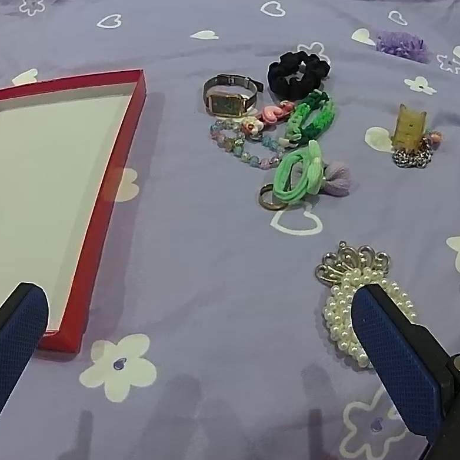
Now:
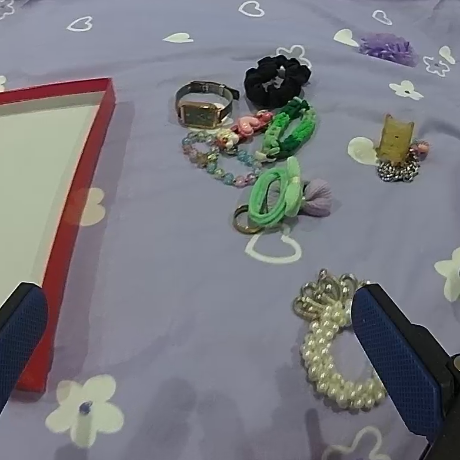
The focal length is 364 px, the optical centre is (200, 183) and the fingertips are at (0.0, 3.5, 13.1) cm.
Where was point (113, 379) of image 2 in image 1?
[147, 337]
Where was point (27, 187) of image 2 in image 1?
[62, 169]
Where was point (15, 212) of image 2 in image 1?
[51, 191]
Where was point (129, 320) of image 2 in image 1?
[162, 285]
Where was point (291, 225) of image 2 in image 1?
[313, 202]
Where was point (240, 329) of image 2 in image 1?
[266, 292]
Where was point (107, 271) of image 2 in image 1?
[142, 241]
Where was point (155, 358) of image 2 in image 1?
[186, 319]
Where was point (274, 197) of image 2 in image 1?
[296, 176]
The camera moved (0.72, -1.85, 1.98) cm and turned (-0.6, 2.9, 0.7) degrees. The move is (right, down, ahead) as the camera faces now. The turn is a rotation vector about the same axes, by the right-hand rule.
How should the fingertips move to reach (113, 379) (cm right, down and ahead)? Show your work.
Same point in image 1: (147, 337)
Lens distortion: too large to triangulate
Depth by eye ≈ 16.6 cm
Right of the camera ≈ -4.5 cm
Down from the camera ≈ 10.2 cm
From the fingertips = (right, down, depth) - fingertips = (-4.5, 10.2, 16.6) - (0.0, 3.5, 13.1) = (-4.5, 6.7, 3.5) cm
Between the fingers? no
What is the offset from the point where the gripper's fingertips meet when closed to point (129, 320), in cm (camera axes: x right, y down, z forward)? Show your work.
Same point in image 1: (162, 285)
Lens distortion: too large to triangulate
Depth by eye ≈ 19.8 cm
Right of the camera ≈ -4.1 cm
Down from the camera ≈ 8.0 cm
From the fingertips = (right, down, depth) - fingertips = (-4.1, 8.0, 19.8) - (0.0, 3.5, 13.1) = (-4.1, 4.5, 6.7) cm
Between the fingers? no
